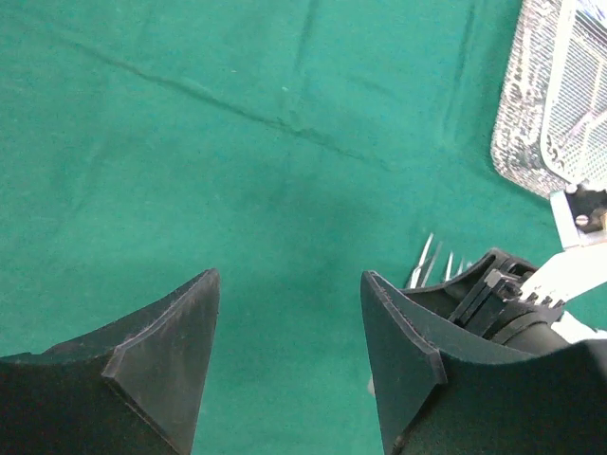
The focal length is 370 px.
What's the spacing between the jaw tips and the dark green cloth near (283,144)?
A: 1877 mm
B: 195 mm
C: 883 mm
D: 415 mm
B
